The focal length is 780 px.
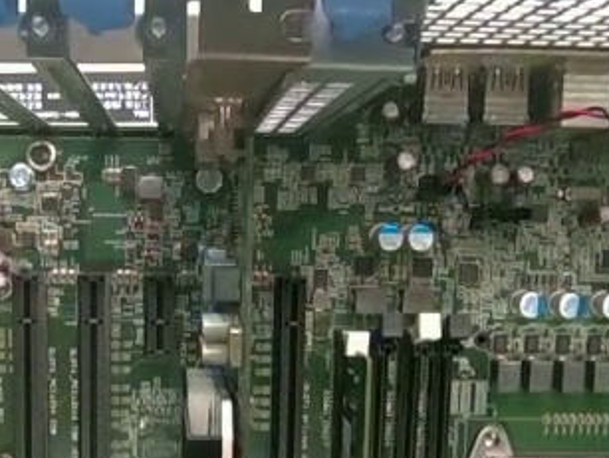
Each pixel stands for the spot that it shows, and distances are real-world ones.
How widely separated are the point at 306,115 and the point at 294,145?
4.3 cm

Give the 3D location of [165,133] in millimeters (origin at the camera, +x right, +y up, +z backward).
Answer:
(-43, 29, -241)

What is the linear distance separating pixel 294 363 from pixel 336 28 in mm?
135

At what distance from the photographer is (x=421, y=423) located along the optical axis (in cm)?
25.4

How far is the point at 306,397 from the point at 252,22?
5.72 inches

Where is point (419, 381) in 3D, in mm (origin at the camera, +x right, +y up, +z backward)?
(36, -49, -253)

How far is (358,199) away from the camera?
0.829 feet

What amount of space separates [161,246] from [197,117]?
0.062 metres

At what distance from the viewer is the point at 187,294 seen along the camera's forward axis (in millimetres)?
244

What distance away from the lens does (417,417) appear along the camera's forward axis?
253mm

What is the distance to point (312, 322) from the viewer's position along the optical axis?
25.0 cm

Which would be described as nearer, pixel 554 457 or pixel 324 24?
pixel 324 24

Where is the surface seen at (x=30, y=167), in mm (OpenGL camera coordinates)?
(-85, 19, -237)

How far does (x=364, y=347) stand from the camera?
0.763 feet

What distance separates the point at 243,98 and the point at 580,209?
0.138 m

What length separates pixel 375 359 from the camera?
24.8cm

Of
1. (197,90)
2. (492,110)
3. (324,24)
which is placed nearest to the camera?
(324,24)

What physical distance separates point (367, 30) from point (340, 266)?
123mm

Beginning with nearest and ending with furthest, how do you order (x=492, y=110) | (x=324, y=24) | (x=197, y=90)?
(x=324, y=24) < (x=197, y=90) < (x=492, y=110)

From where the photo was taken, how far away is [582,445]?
0.864ft

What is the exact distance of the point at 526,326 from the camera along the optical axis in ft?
0.855

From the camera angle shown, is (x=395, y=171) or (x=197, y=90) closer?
(x=197, y=90)

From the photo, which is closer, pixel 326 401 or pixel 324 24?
pixel 324 24
